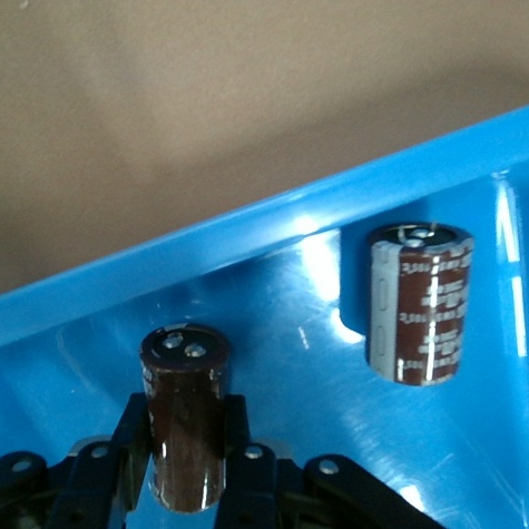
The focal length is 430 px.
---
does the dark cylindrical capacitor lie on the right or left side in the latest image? right
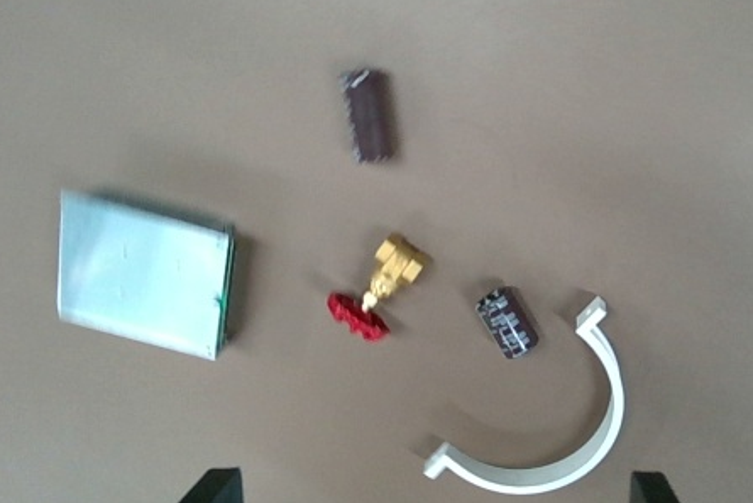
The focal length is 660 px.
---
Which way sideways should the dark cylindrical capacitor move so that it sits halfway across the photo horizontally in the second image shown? left
